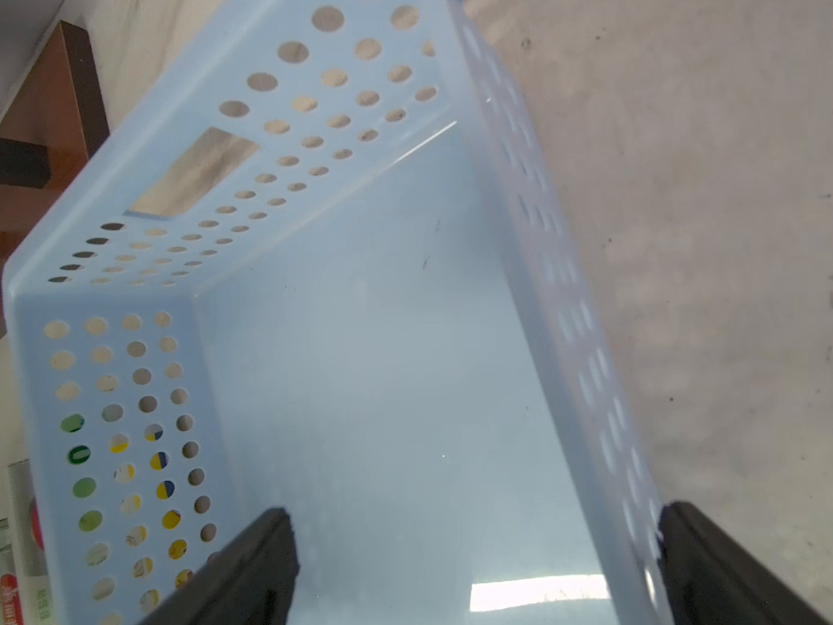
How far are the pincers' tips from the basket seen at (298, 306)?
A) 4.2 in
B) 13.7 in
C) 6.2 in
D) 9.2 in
C)

